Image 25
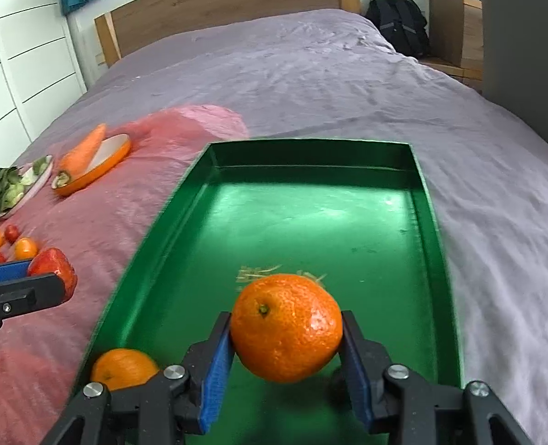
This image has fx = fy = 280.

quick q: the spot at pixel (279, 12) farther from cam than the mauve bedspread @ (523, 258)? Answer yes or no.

yes

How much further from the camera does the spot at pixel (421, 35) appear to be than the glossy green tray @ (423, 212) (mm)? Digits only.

914

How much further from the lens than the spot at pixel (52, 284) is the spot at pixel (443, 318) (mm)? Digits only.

28

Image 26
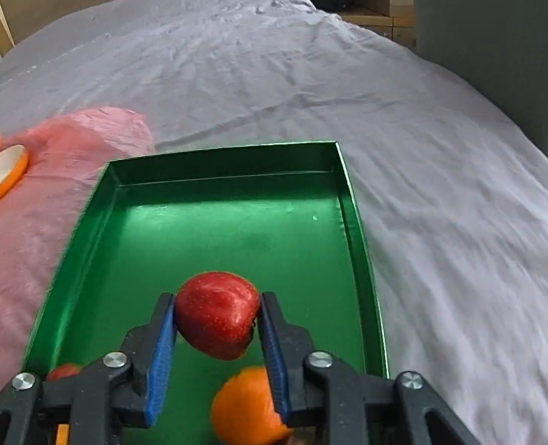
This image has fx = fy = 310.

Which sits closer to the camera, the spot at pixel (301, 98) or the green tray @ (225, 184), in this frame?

green tray @ (225, 184)

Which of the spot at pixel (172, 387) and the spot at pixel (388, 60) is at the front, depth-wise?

spot at pixel (172, 387)

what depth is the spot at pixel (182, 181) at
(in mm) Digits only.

284

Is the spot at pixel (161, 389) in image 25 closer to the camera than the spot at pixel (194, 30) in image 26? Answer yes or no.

yes

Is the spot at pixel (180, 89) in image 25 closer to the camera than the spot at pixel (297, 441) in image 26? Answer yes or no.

no

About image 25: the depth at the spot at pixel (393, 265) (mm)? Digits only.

191

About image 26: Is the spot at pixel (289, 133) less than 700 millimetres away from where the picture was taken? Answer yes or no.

yes

